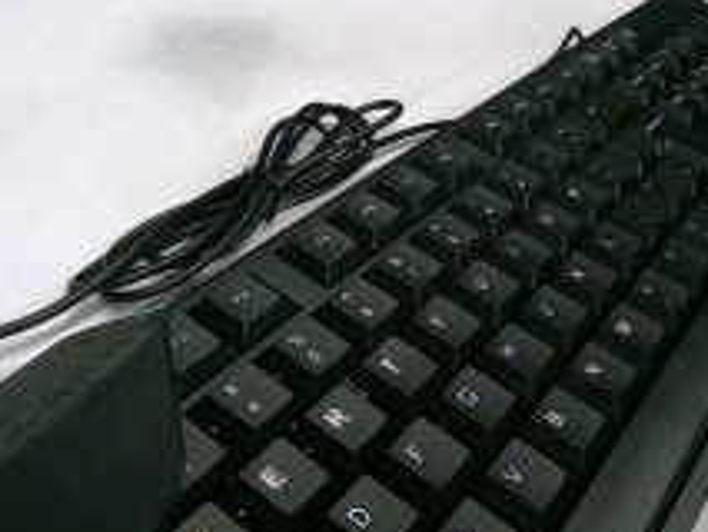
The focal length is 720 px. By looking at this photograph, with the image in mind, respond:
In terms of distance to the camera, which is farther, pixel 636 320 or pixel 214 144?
pixel 214 144

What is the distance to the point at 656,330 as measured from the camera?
18.3cm

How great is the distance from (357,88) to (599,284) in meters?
0.152

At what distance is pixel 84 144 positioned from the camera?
26.4 centimetres

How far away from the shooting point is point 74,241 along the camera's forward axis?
227 millimetres

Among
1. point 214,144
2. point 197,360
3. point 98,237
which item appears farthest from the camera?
point 214,144

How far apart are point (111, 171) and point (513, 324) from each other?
146 mm

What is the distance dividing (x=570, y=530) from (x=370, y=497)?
4.2 cm

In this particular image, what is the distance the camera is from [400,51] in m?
0.334

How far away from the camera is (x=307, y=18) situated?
0.352 metres

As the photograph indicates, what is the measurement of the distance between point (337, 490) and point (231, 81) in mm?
200

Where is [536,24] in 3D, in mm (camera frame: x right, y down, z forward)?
(94, -124, 364)

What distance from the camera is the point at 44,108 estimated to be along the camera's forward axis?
0.919 ft

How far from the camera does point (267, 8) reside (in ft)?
1.170

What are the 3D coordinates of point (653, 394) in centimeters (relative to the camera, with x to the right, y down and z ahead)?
(7.4, 3.2, 16.8)

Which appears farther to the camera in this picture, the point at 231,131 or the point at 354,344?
the point at 231,131

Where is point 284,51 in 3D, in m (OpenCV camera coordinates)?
(-0.029, -0.093, 0.326)

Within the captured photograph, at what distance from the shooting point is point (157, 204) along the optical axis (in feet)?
0.792

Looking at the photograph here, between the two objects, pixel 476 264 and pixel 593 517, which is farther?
pixel 476 264

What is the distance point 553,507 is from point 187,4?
0.962ft

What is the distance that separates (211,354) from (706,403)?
0.120 meters

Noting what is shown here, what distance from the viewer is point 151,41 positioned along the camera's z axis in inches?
12.75

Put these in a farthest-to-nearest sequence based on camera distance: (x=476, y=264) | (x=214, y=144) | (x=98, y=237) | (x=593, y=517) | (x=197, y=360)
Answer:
(x=214, y=144)
(x=98, y=237)
(x=476, y=264)
(x=197, y=360)
(x=593, y=517)
